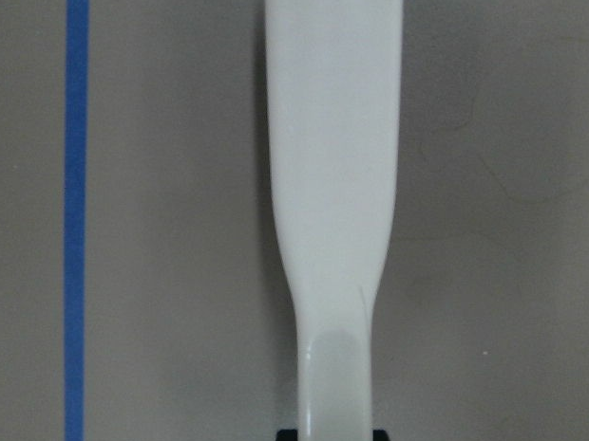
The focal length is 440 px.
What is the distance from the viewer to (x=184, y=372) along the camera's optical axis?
8.55 inches

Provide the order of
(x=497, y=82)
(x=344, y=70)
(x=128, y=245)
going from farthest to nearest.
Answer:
(x=128, y=245) → (x=497, y=82) → (x=344, y=70)

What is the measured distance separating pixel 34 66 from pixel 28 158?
0.041 meters

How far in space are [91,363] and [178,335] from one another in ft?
0.154

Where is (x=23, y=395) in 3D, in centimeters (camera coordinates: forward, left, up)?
(22.3, 13.8, -8.9)

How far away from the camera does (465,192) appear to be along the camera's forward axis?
19.5 cm

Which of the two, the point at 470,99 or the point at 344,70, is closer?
the point at 344,70

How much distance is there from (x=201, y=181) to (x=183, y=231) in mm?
25

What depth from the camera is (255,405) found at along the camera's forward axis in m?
0.219

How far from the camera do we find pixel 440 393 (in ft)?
0.700

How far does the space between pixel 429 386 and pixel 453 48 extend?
155 millimetres

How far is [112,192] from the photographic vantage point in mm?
202

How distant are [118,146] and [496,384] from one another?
8.26 inches

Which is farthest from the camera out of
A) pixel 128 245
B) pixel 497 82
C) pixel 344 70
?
pixel 128 245

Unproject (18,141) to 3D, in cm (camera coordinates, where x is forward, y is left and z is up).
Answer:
(19.9, 12.5, 3.6)

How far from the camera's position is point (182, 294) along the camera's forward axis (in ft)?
0.689

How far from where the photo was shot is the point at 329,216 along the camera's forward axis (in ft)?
0.452

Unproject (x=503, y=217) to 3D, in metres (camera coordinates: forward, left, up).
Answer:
(0.197, -0.094, 0.001)

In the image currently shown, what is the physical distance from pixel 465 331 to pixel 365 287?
9.4cm

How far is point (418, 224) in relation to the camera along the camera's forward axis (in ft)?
0.651

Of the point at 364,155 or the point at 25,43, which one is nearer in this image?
the point at 364,155

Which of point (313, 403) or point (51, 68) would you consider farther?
point (51, 68)

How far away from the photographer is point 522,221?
19.7 cm
